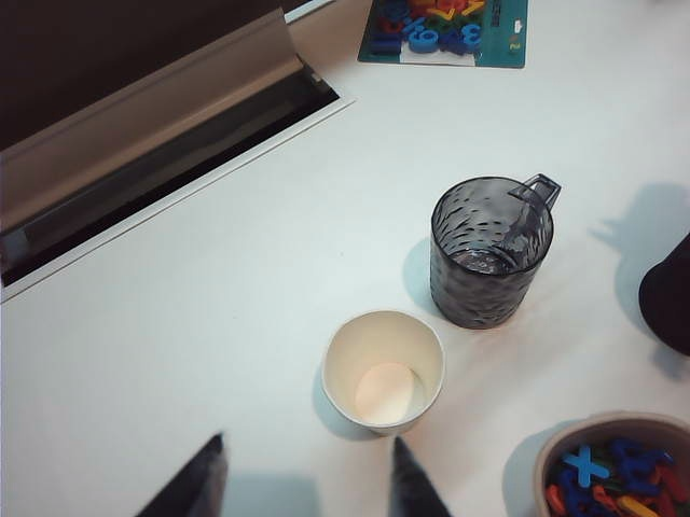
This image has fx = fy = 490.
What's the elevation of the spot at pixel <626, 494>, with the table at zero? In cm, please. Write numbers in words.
Three centimetres.

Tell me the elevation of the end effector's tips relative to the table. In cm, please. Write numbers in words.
Twenty-seven centimetres.

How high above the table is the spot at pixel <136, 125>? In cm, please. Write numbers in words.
Two centimetres.

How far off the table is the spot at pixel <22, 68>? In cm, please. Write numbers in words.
Ten centimetres.

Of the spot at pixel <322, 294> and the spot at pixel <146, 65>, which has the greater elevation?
The spot at pixel <146, 65>.

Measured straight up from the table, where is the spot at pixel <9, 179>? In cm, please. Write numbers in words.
Three centimetres.

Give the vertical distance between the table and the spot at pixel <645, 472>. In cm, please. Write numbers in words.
Three centimetres.

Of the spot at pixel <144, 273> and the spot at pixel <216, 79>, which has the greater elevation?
The spot at pixel <216, 79>.

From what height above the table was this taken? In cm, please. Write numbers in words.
Thirty-seven centimetres.

